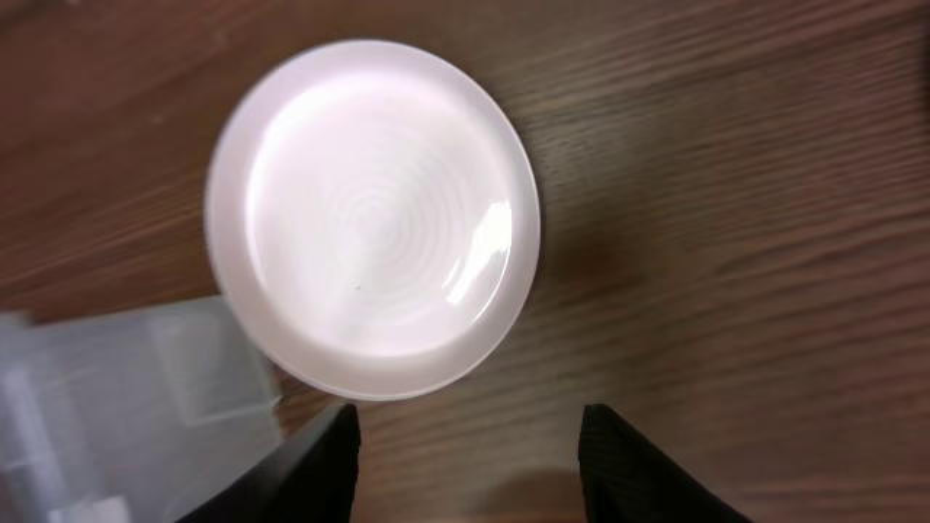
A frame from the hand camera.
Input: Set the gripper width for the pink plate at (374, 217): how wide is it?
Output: Roughly 19.1 centimeters.
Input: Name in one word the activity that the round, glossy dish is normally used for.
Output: Eating
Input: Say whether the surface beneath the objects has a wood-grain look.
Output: Yes, the surface has a brown wood-grain look.
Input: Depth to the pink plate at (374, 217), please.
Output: It's 26.3 centimeters away.
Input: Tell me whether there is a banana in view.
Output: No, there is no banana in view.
